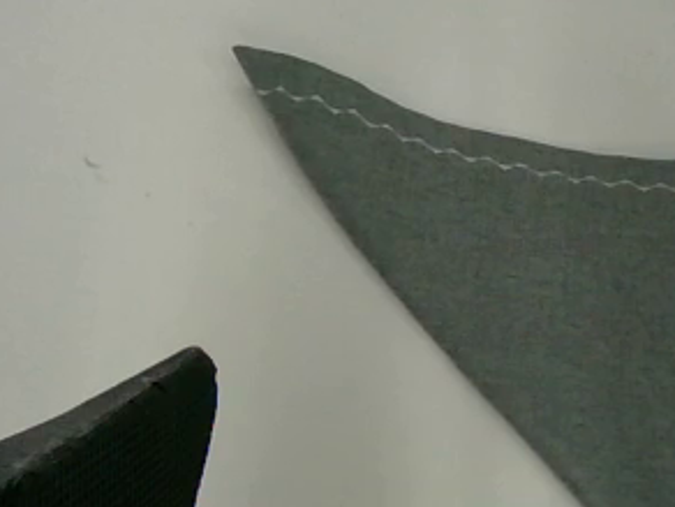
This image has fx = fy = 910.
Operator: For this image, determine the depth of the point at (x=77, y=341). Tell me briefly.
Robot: Close to 46.2 cm.
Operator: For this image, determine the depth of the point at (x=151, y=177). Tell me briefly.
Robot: Close to 50.2 cm.
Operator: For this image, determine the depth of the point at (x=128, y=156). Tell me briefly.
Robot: Close to 50.4 cm.
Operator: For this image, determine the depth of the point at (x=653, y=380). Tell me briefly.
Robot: Close to 51.4 cm.
